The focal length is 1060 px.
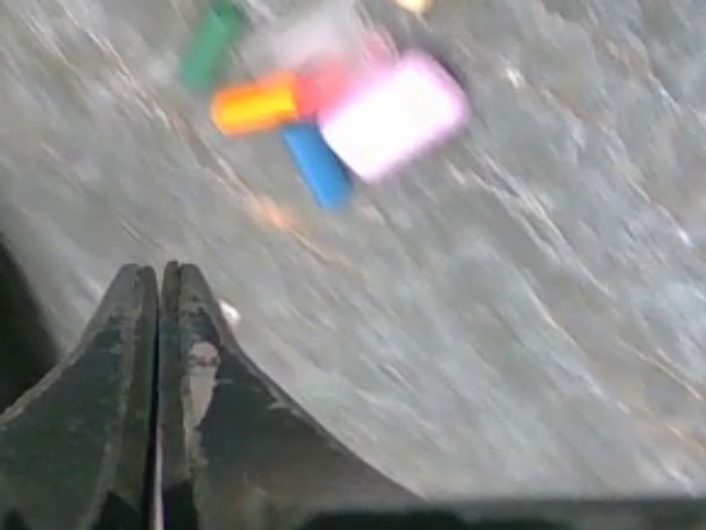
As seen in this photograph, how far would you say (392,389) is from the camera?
390 mm

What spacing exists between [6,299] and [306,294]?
0.134 metres

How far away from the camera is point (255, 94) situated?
322mm

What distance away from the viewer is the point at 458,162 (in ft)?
1.044

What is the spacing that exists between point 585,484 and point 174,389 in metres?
0.301

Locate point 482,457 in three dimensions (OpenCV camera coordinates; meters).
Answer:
(0.043, 0.067, 0.392)

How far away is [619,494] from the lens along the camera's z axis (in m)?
0.376

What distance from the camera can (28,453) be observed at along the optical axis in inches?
3.21

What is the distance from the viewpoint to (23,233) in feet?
1.406

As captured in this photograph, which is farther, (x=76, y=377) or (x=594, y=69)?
(x=594, y=69)

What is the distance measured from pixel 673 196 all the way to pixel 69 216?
0.224 m

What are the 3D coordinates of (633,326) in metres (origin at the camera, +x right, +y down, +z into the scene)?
(0.080, 0.017, 0.330)

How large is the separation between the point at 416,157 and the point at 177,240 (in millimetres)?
110

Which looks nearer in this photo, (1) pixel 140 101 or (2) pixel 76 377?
(2) pixel 76 377

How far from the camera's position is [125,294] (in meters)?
0.128

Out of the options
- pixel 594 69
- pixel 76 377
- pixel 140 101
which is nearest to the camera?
pixel 76 377

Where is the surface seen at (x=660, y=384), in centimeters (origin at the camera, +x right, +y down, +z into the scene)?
(8.9, 3.4, 33.9)

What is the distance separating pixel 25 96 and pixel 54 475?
326 millimetres

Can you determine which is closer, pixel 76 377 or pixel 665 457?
pixel 76 377

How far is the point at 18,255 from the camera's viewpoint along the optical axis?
439 millimetres

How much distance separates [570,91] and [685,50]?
0.031m

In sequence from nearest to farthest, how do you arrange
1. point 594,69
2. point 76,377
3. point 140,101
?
point 76,377, point 594,69, point 140,101

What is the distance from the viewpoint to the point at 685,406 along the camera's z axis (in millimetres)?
340
